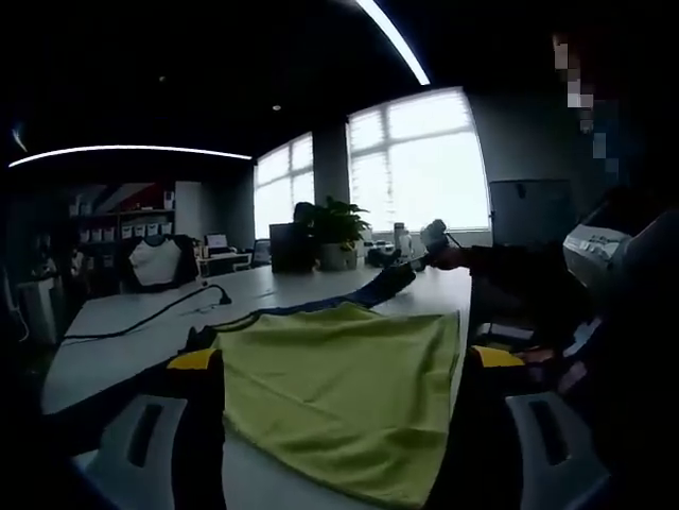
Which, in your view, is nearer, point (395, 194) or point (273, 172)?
point (395, 194)

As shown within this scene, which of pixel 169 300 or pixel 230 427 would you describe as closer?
pixel 230 427

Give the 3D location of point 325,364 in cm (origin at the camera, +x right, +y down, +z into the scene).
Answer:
(-3.0, 14.7, 26.4)

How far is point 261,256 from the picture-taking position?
3057 millimetres

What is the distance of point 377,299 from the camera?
0.56 m

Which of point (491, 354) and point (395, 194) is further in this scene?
point (395, 194)

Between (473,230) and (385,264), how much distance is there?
157.7cm

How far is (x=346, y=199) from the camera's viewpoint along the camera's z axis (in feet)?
9.74

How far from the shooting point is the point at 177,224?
3841 mm

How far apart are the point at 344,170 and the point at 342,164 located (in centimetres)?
10.7

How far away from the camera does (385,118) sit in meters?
2.53

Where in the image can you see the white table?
[114,325]

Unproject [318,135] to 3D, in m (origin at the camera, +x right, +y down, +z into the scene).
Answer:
(-0.459, -1.843, 3.143)

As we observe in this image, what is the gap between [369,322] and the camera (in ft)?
1.19

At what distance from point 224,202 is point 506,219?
5754mm

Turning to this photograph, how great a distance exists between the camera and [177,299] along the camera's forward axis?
59.1cm

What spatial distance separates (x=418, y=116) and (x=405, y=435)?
2.95m

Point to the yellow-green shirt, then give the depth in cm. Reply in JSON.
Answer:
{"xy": [344, 398], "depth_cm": 19.4}

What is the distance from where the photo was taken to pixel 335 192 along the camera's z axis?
306.2 centimetres
